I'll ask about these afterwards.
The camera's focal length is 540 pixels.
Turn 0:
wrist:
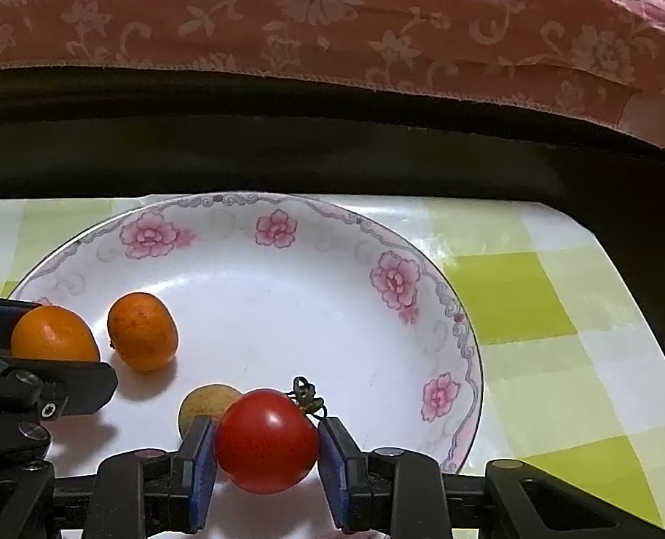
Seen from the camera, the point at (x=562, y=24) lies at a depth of 25 centimeters.
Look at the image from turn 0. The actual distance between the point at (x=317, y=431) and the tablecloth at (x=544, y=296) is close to 16 centimeters.
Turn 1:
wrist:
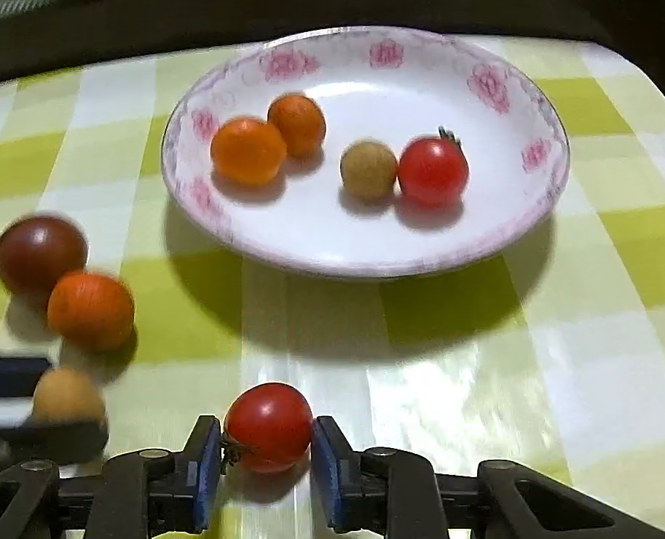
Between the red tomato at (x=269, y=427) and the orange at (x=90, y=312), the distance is 9 centimeters.
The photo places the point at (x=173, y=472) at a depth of 10 centimeters.
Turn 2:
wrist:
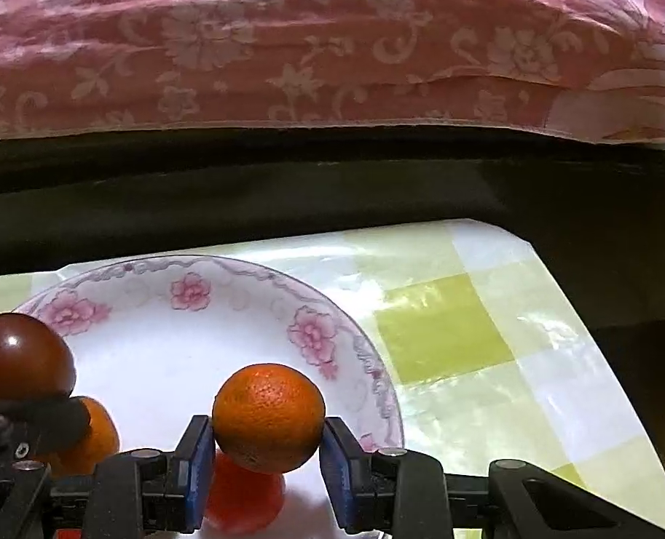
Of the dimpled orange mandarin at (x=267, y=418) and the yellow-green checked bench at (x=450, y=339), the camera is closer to the dimpled orange mandarin.
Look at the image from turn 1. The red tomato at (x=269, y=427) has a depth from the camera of 13 centimeters.
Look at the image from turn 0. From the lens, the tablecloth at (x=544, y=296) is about 25 centimeters away.
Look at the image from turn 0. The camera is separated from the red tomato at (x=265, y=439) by 13 centimeters.
